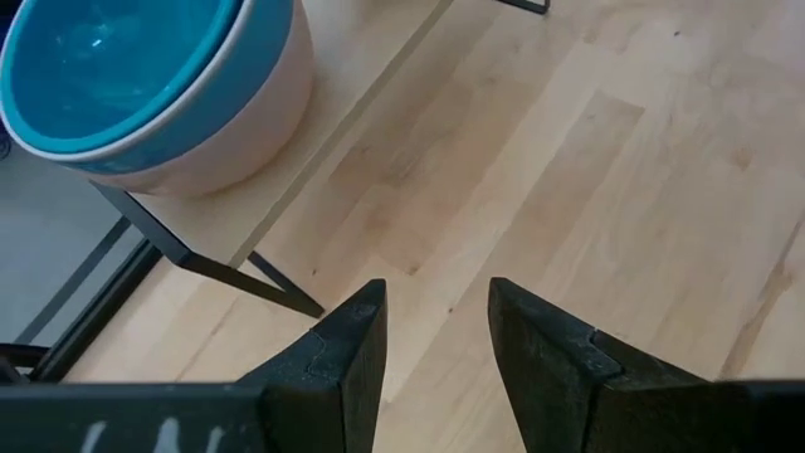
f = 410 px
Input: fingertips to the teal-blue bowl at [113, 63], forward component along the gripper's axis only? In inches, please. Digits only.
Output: 6.0
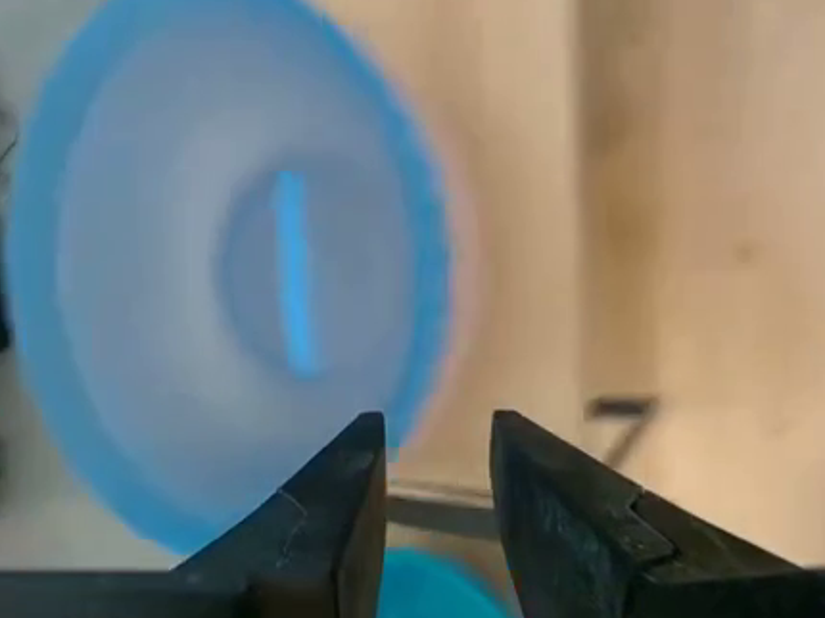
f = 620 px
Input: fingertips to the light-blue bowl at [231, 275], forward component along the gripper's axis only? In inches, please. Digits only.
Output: 6.3
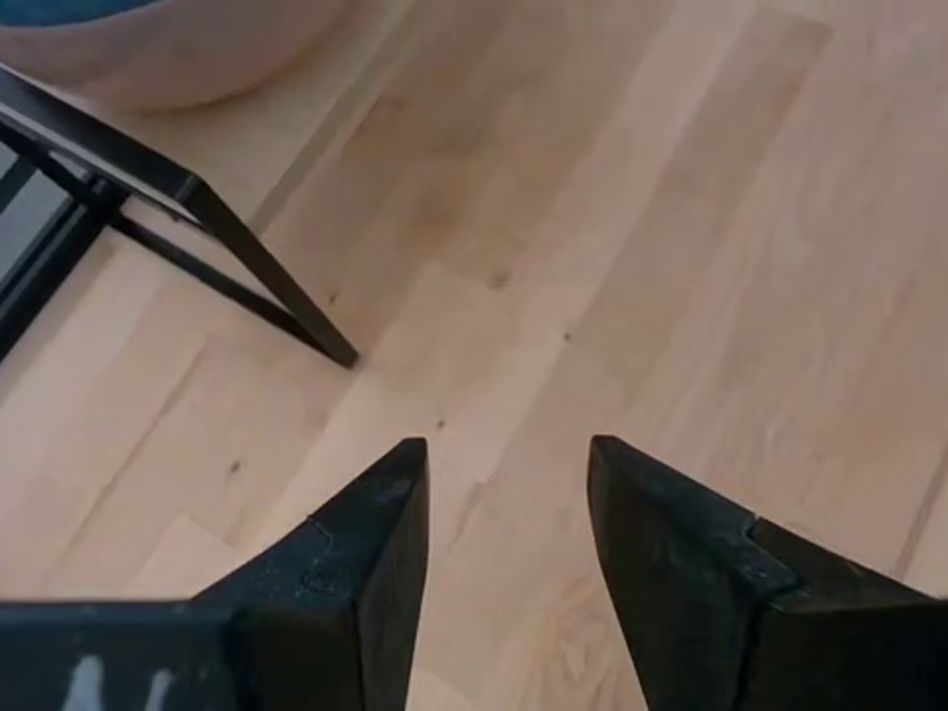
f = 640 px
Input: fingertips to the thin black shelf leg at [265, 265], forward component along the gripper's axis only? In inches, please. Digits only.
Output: 6.0
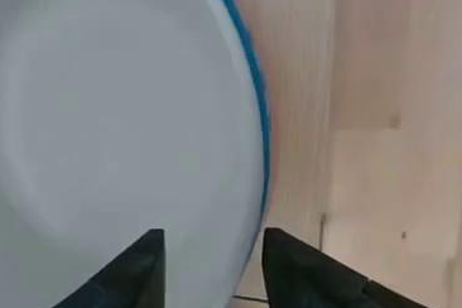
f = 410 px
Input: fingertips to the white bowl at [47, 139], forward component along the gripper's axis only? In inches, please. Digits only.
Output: 4.4
